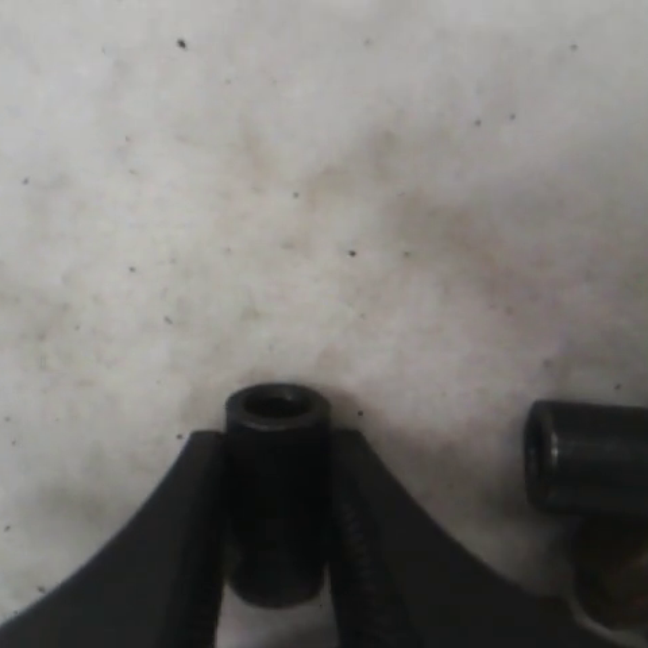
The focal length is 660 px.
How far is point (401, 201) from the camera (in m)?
0.109
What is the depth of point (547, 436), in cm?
10.0
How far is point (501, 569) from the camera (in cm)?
12.1
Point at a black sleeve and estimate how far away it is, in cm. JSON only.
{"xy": [274, 488], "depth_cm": 10.3}
